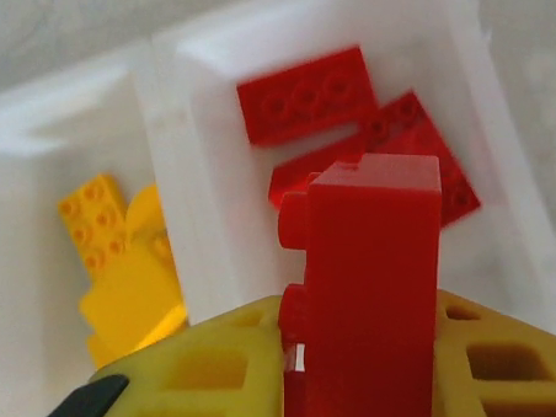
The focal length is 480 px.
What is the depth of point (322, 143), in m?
0.242
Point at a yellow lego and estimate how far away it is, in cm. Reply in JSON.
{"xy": [91, 212], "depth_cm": 25.8}
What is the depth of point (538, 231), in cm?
15.9
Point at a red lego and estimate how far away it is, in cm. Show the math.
Pixel: (321, 94)
Edge pixels: (243, 116), (369, 80)
Size in the image = √((369 - 243)² + (116 - 80)²) = 131 px
Real size ≈ 6.3 cm
Distance from the camera = focal length · real size / size in the image = 480 · 6.3 / 131 = 23.1 cm
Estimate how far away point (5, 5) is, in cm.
29.8
